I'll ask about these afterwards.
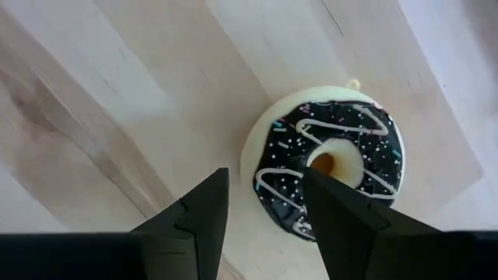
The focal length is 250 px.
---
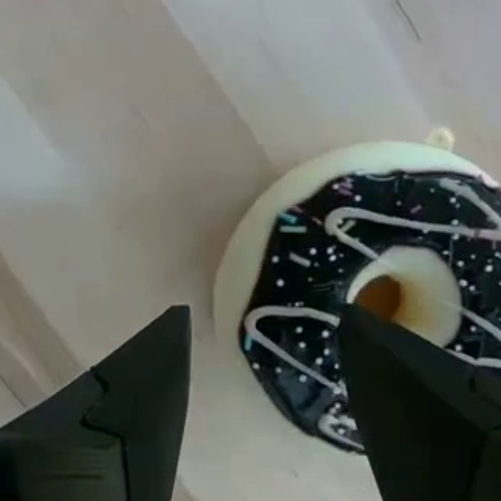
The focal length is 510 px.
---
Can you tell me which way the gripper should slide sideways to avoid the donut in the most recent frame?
Left.
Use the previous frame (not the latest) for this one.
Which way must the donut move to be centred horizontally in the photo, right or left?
Left.
